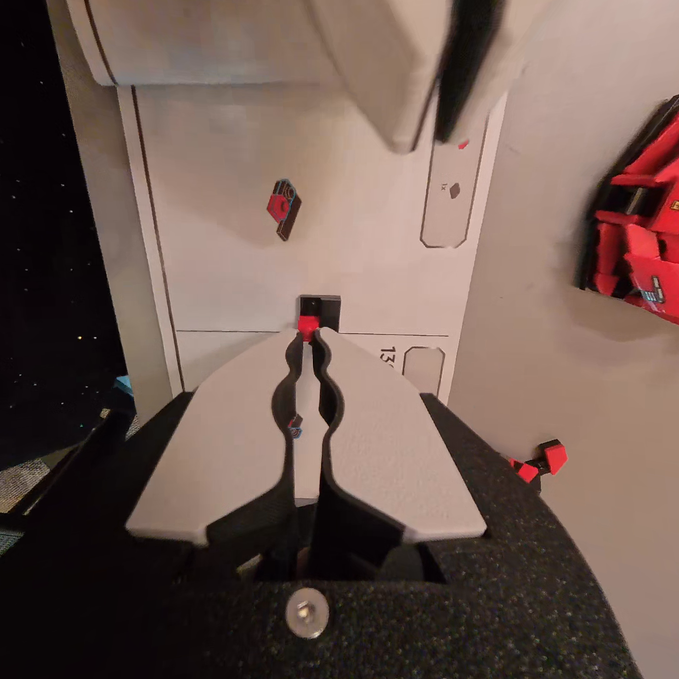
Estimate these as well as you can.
Q1. The surface at [190, 531] and the surface at [288, 185]: distance?
A1. 0.116m

Q2. Please determine how far apart the surface at [357, 323] and the surface at [166, 151] are.
A2. 0.094m

Q3. If you measured straight from the surface at [212, 397] to the surface at [332, 283] with a ruler, what would you get?
A3. 0.075m

